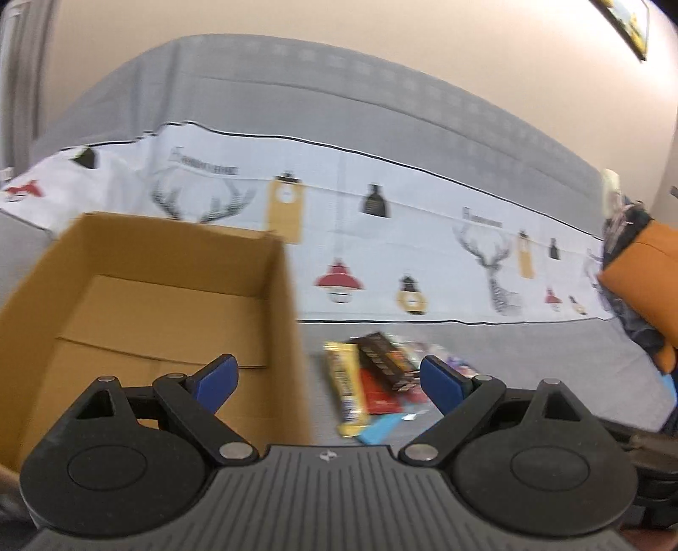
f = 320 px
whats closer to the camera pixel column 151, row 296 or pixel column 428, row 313 pixel column 151, row 296
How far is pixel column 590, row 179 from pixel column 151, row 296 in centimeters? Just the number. 129.7
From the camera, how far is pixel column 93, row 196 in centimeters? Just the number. 37.1
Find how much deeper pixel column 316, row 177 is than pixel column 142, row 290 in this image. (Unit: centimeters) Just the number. 16.0
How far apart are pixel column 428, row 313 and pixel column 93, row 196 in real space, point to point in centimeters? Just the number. 59.8
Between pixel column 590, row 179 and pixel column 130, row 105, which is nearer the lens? pixel column 130, row 105
